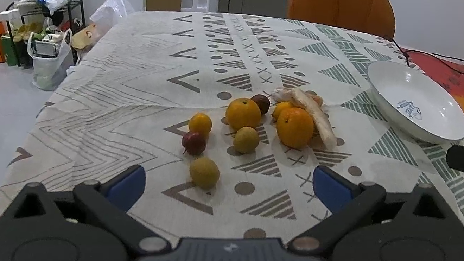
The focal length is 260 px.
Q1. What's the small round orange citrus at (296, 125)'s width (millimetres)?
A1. 40 millimetres.

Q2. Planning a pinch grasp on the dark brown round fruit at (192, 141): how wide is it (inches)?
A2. 0.9 inches.

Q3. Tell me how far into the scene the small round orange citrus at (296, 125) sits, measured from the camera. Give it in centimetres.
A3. 26.4 centimetres.

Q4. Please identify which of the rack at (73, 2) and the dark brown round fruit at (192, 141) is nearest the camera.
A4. The dark brown round fruit.

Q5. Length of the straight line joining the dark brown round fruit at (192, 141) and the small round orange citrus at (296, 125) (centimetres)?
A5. 10.6 centimetres.

